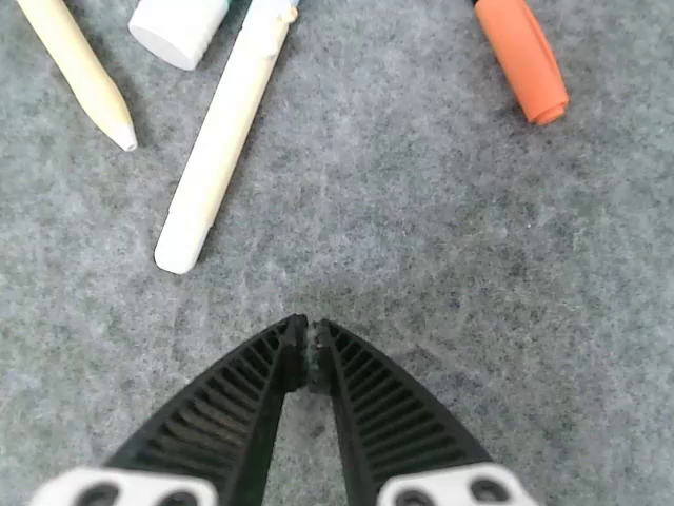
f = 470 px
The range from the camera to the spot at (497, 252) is 14 cm.
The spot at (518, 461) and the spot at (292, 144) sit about 11 cm from each other.
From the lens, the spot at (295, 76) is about 15 cm away.
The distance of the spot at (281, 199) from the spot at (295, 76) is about 4 cm.
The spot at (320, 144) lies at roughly 14 cm from the camera.
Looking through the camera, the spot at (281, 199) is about 14 cm away.
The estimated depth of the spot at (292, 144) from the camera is 14 cm.
